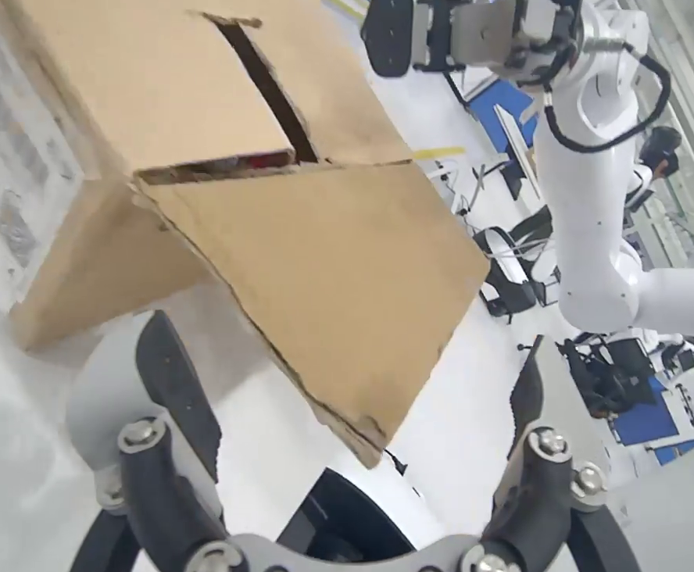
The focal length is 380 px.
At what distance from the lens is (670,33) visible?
5060 mm

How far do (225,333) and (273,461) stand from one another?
0.114 meters

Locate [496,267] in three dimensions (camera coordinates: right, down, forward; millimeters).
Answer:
(1094, -132, 2724)

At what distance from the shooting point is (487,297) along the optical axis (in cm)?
296.2

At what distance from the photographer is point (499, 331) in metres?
2.907

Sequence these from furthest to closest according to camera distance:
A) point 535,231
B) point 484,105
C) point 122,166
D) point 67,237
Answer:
1. point 484,105
2. point 535,231
3. point 67,237
4. point 122,166

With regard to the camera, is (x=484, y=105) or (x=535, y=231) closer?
(x=535, y=231)

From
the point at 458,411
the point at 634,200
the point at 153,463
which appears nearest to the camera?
the point at 153,463

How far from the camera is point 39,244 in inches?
6.57

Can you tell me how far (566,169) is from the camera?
1.305 feet

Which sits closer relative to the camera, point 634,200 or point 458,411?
point 458,411

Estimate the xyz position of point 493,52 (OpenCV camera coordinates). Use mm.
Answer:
(106, -169, 278)

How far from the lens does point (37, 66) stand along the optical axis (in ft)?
0.444

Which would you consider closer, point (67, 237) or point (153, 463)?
point (153, 463)

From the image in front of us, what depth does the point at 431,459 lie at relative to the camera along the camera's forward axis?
5.452 ft

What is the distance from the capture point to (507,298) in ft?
9.165

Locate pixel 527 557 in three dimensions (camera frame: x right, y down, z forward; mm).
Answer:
(32, 48, 59)

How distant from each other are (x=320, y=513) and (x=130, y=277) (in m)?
0.654

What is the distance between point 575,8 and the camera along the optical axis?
285mm

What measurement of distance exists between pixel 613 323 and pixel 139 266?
56.3 centimetres

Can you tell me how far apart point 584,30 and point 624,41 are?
0.153 ft

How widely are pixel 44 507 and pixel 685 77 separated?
7686mm

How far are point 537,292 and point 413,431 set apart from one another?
192.5 cm
